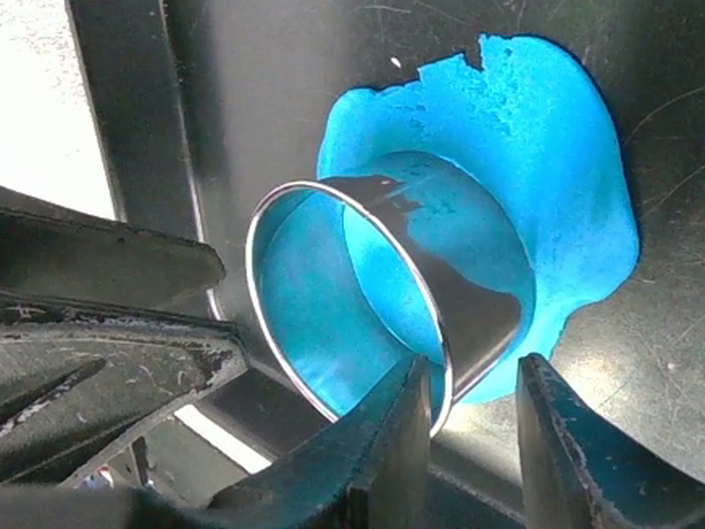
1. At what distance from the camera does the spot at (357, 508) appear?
7.0 cm
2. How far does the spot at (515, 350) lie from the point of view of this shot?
18.1 cm
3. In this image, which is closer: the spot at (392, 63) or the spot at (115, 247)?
The spot at (392, 63)
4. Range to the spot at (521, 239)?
16.6 cm
